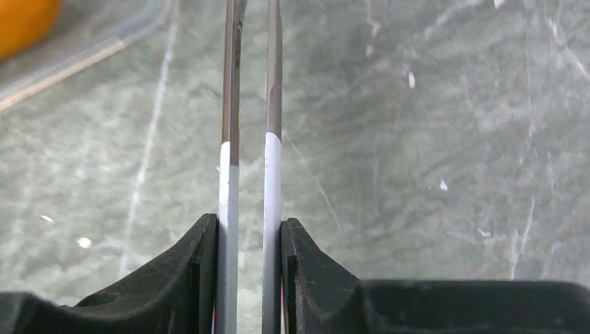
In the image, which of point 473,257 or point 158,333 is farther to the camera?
point 473,257

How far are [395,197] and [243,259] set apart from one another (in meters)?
0.098

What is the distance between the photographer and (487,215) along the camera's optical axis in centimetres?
24.5

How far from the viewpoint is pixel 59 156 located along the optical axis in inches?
10.00

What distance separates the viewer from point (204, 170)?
251mm

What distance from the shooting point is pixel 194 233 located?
4.95 inches

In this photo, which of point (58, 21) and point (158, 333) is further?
point (58, 21)

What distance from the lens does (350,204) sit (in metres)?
0.247

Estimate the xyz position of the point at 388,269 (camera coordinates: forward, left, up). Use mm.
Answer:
(241, -54, -60)

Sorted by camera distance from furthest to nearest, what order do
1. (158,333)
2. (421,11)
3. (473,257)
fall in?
(421,11), (473,257), (158,333)

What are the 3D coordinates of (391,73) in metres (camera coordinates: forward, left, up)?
(0.257, -0.059, 0.057)

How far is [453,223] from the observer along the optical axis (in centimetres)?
24.4

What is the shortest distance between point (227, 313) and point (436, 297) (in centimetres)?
10.7

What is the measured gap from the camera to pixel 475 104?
9.98 inches

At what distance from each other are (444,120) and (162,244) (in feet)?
0.618

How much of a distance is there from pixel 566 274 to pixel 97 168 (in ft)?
0.944

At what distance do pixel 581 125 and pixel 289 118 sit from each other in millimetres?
172

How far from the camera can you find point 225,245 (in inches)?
5.30

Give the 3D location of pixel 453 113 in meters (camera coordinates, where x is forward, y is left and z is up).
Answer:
(0.253, -0.095, 0.032)

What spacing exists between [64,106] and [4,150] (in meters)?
0.050

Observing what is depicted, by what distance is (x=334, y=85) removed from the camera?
10.11 inches

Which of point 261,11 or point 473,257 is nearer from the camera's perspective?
point 473,257

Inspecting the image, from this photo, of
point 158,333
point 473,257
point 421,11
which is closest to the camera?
point 158,333
